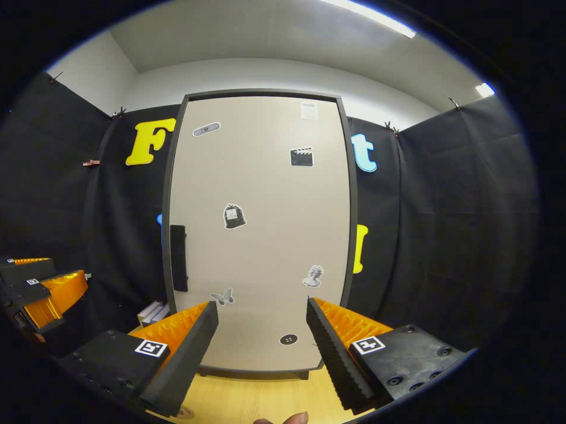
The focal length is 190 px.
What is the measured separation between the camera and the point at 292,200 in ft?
1.069

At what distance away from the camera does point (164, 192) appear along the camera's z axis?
1.024ft

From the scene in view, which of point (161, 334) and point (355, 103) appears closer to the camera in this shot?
point (161, 334)

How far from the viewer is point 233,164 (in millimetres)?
326

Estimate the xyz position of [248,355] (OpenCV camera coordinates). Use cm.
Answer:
(-6.2, 36.1, 29.9)

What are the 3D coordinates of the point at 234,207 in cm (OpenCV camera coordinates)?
(-8.3, -0.9, 32.0)

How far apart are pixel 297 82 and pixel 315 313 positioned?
5.097ft

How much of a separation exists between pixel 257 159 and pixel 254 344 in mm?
425

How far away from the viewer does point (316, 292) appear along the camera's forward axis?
319 millimetres

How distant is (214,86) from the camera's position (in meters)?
0.949

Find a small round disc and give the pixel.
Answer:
(183, 412)

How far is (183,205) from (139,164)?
2.294 ft

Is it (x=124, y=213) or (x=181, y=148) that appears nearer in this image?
(x=181, y=148)

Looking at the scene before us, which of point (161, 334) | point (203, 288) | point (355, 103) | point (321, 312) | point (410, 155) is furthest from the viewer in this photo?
point (355, 103)

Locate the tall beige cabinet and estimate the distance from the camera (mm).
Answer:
[263, 235], 320 mm

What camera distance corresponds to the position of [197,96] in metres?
0.332

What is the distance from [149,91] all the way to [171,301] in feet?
4.614

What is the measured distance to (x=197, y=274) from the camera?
1.002 feet

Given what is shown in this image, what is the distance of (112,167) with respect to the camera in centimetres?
65.1
